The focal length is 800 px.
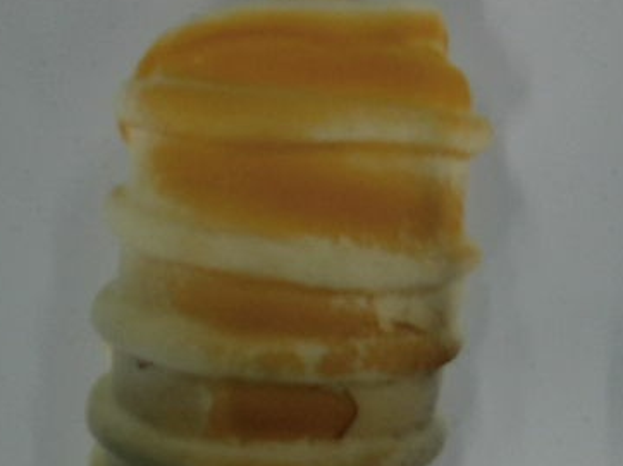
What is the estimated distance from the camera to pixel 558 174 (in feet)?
0.56

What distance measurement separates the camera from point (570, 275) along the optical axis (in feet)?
0.57

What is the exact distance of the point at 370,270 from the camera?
128 mm

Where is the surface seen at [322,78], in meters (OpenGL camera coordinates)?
(0.002, 0.025, -0.128)

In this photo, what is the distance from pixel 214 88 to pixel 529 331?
0.299ft

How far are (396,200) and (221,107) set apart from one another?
0.03 metres

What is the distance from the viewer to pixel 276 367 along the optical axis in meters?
0.13

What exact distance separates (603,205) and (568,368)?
0.04 meters

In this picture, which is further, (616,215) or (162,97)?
(616,215)

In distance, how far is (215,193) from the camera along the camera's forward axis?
0.13m

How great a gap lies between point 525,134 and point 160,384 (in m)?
0.09

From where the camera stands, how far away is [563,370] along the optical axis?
179 mm

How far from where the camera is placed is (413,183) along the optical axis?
0.428 ft

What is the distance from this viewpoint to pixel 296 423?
0.431 feet

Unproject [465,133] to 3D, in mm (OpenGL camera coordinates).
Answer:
(25, 17, -135)

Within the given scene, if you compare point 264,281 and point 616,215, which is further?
point 616,215

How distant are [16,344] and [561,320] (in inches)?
4.60

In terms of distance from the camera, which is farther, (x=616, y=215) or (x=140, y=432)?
(x=616, y=215)

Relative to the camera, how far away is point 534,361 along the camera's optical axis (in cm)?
17.8

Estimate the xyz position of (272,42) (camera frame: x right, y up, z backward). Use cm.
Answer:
(-0.6, 3.1, -12.8)

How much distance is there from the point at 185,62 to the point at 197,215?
2.5 cm
